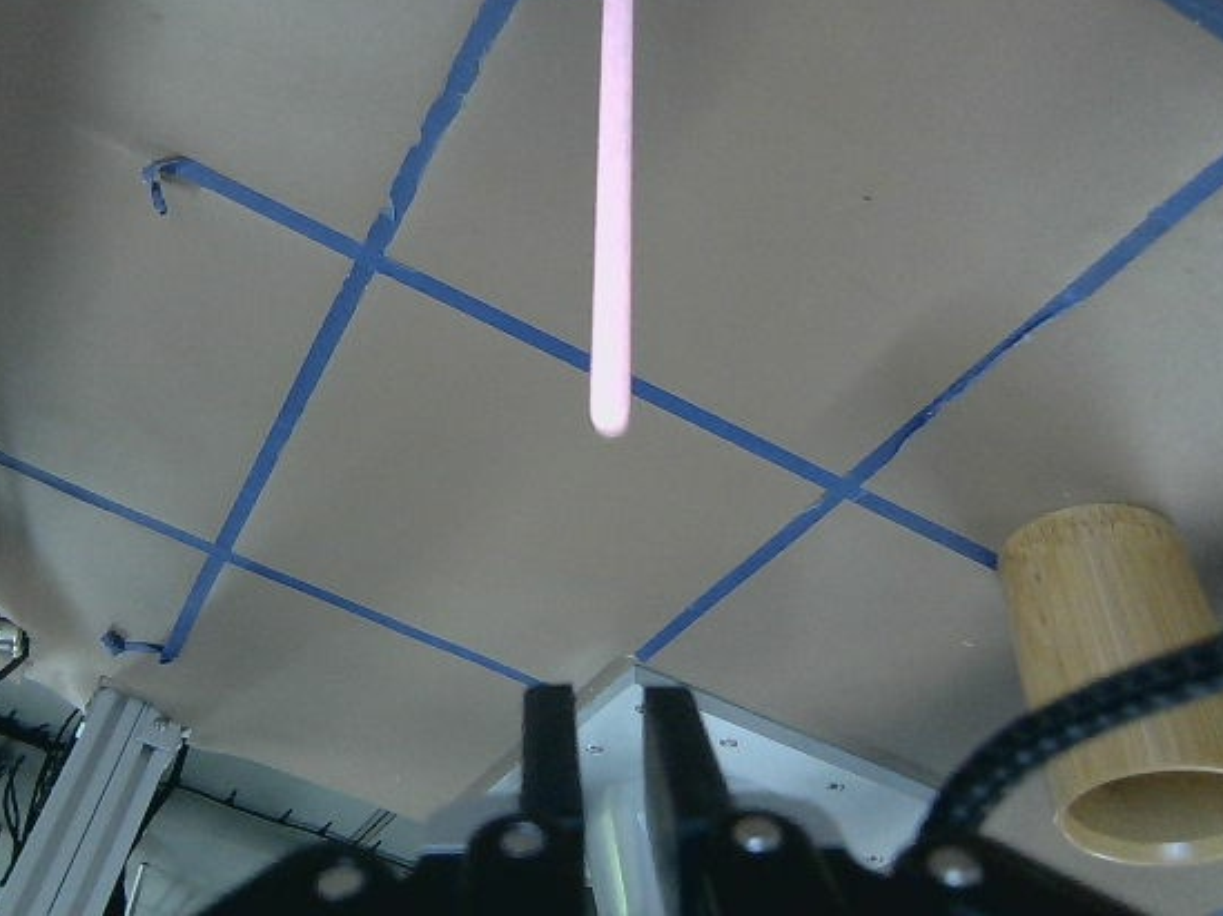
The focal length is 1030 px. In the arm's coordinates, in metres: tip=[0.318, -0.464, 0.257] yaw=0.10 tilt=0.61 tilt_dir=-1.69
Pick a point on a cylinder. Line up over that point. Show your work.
Cylinder: pixel (1097, 576)
Where the gripper would land: (671, 78)
Error right in the image ~ 0.200 m
Error up in the image ~ -0.201 m
Image right, in the arm's axes = (cos(yaw), sin(yaw)) = (cos(0.10), sin(0.10)) = (0.995, 0.100)
Image up, in the arm's axes = (-sin(yaw), cos(yaw)) = (-0.100, 0.995)
Move = error right * image right + error up * image up = 0.200 * (0.995, 0.100) + (-0.201) * (-0.100, 0.995) = (0.219, -0.180) m
Goal = tip + move = (0.318, -0.464) + (0.219, -0.180) = (0.537, -0.644) m
Length of the move = sqrt(0.219**2 + (-0.180)**2) = 0.283 m
Already lined up (within 0.02 m)? 0.283 >= 0.02, so no
